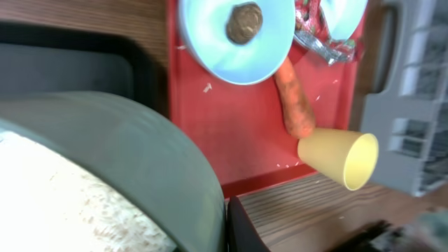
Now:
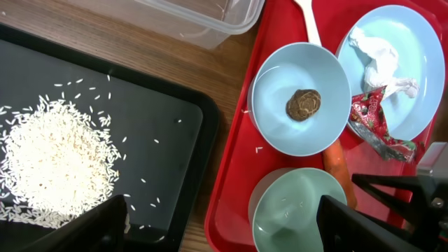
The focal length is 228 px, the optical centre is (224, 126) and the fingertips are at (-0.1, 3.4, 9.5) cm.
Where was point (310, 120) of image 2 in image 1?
[255, 40]
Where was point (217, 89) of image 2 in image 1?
[137, 26]
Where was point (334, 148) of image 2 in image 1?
[285, 64]
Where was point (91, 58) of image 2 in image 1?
out of view
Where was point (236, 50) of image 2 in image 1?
out of view
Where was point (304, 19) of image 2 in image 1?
out of view
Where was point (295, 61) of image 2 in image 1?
out of view
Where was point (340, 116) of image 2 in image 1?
[286, 28]
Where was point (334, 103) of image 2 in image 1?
[277, 13]
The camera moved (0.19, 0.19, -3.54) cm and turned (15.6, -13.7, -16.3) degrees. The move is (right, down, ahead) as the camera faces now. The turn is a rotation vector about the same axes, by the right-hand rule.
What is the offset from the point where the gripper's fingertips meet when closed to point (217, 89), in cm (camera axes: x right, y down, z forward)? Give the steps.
Match in image 1: (137, 26)
Lens distortion: small
Without the rotation = (137, 26) rotated by (-15.6, 13.7, 16.3) degrees = (218, 86)
Disparity in y = 86 - 89 = -3 px, too small to triangulate
Depth ≈ 26.3 cm
Right of the camera = (x - centre x) × depth / focal length = (217 - 224) × 26.3 / 228 = -0.8 cm
Down from the camera = (y - centre y) × depth / focal length = (89 - 126) × 26.3 / 228 = -4.3 cm
From the fingertips = (right, down, depth) - fingertips = (-0.8, -4.3, 26.3) - (-0.1, 3.4, 9.5) = (-0.7, -7.7, 16.8) cm
If I closed now, would that point be between the fingertips? no
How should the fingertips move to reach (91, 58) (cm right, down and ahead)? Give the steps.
Match in image 1: out of view, so can't triangulate
Depth ≈ 22.0 cm
Right of the camera ≈ -13.0 cm
Down from the camera ≈ -6.7 cm
From the fingertips = (right, down, depth) - fingertips = (-13.0, -6.7, 22.0) - (-0.1, 3.4, 9.5) = (-12.9, -10.1, 12.5) cm
If I closed now, would that point be between the fingertips? no
